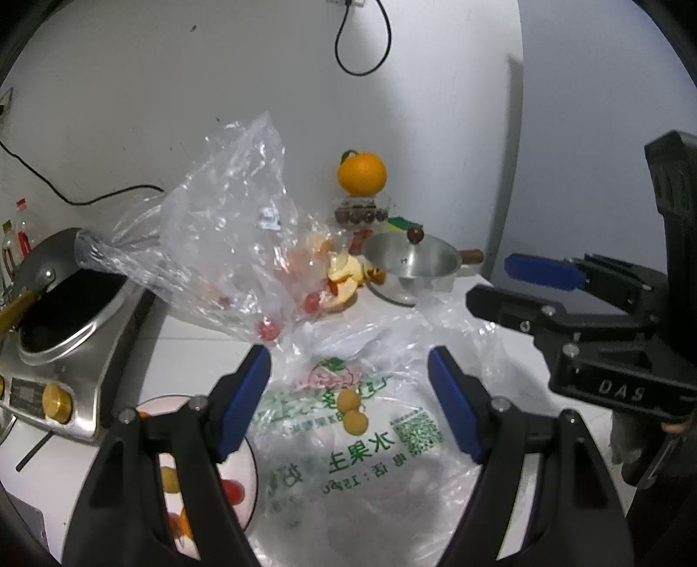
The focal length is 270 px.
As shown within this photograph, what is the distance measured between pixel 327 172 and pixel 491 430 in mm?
601

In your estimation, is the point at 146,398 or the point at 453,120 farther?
the point at 453,120

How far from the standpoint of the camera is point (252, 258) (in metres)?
0.318

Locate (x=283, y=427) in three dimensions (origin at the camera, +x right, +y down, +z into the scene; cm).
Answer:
(-6.2, 14.5, 23.3)

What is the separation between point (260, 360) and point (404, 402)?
217mm

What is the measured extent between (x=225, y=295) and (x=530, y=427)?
339 millimetres

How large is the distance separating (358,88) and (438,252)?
0.412m

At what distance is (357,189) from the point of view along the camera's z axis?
494mm

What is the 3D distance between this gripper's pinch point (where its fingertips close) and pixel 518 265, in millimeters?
128

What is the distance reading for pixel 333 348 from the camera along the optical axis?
0.270m

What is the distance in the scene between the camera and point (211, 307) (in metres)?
0.333

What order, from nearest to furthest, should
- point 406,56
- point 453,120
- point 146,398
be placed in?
point 146,398 → point 406,56 → point 453,120

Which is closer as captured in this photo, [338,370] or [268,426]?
[268,426]

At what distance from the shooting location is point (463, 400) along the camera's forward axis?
77 mm

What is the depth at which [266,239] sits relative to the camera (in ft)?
1.080

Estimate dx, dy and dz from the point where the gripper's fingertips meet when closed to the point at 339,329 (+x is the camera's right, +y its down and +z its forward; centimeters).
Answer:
(-0.7, 1.4, 14.1)

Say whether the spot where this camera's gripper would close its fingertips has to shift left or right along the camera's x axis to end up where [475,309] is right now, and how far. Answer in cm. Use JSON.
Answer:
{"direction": "right", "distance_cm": 6.7}

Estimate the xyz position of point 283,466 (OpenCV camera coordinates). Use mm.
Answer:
(-59, 172, 199)

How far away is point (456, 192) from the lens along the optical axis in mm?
727

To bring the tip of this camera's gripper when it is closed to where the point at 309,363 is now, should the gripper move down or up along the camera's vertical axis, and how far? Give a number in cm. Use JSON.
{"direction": "down", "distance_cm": 5.0}

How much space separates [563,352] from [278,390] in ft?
0.824

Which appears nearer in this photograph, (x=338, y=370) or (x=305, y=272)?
(x=338, y=370)

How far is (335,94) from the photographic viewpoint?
48.5 cm

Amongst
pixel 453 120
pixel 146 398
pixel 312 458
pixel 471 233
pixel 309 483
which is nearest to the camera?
pixel 309 483

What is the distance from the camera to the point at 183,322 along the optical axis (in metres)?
0.363

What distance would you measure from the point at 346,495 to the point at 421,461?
3.12 inches

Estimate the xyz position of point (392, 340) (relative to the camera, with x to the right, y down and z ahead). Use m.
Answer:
(0.050, 0.064, 0.281)
